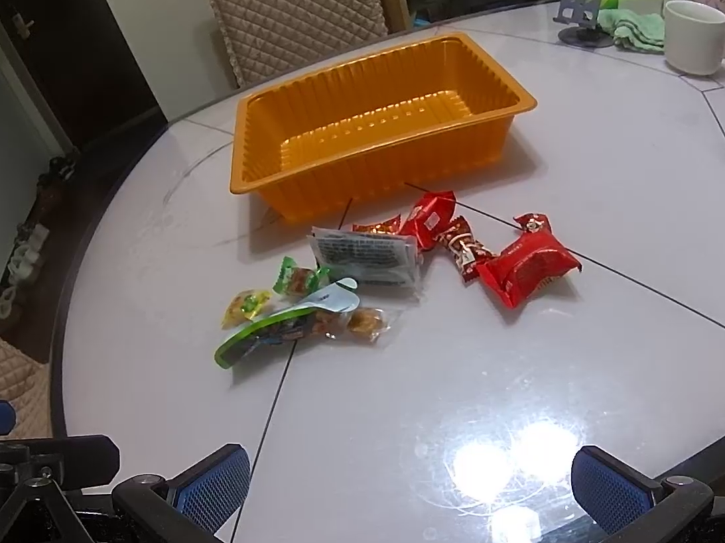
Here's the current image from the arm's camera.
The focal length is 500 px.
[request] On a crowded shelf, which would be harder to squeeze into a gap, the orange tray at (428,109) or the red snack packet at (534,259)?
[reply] the orange tray
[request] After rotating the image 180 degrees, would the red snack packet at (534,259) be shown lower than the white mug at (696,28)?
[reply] no
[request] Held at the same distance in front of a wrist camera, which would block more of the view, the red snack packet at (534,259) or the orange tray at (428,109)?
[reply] the orange tray
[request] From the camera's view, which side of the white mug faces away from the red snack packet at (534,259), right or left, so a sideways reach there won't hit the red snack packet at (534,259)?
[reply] right
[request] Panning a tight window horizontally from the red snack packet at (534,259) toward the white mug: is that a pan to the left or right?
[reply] right
